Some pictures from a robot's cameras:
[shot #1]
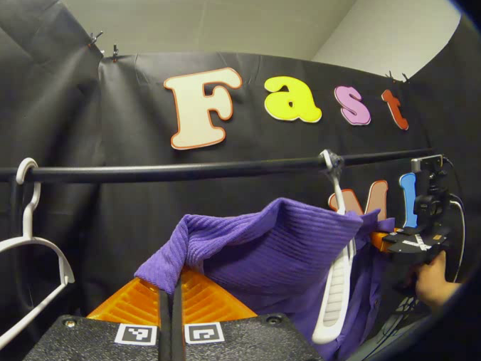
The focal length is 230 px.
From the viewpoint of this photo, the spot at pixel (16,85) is 22.8 cm away.
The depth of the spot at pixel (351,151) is 77.5 cm.
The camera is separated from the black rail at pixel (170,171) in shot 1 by 19.7 cm.
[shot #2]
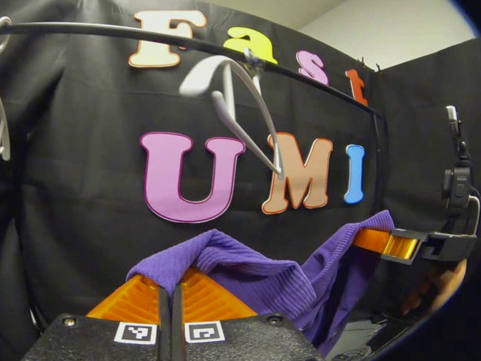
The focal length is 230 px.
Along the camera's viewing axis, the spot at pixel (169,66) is 58.8 cm out.
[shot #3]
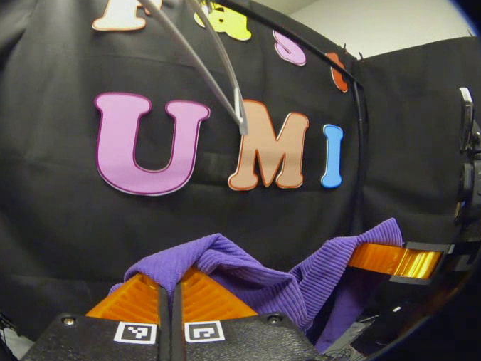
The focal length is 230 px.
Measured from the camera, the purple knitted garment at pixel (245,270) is 14.6 cm away.
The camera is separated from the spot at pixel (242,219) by 67.7 cm.
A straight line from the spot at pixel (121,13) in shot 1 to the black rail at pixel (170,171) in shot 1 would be 198.7 cm long.
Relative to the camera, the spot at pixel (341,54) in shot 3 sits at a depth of 107.6 cm.
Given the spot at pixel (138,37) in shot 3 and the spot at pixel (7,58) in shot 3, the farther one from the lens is the spot at pixel (138,37) in shot 3.
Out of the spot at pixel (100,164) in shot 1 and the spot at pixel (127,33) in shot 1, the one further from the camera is the spot at pixel (127,33) in shot 1.
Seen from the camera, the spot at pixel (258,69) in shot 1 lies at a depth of 79.3 cm.
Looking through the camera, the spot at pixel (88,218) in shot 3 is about 43.7 cm away.
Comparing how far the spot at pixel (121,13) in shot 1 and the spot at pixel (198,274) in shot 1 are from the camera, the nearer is the spot at pixel (198,274) in shot 1.
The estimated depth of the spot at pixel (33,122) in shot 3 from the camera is 33.4 cm.
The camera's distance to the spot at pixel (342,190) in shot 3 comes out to 95.1 cm.
